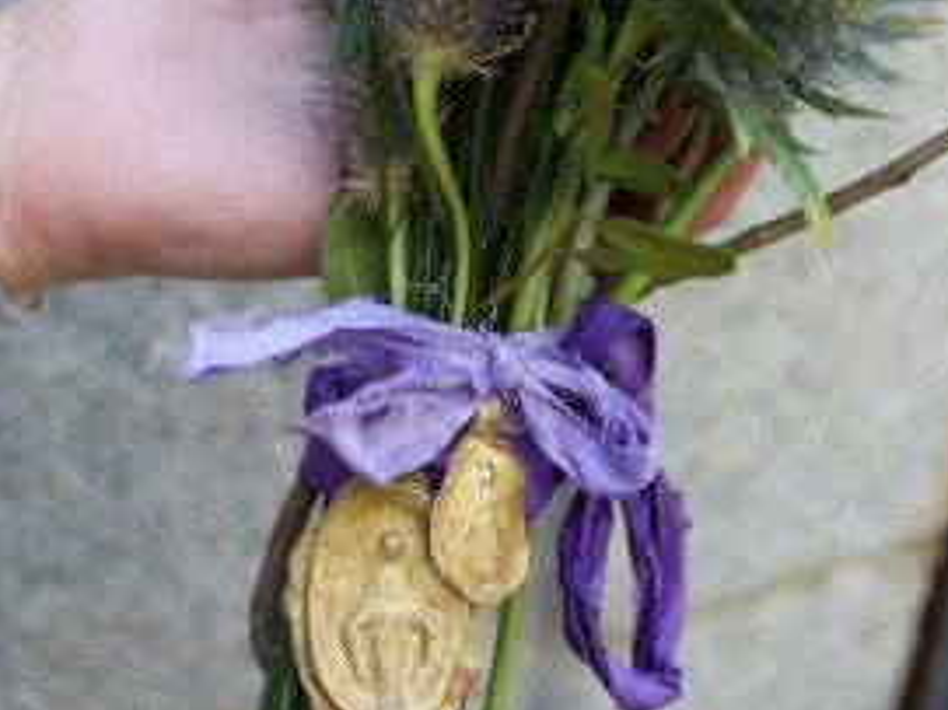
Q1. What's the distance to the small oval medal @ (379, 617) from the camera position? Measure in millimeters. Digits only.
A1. 442

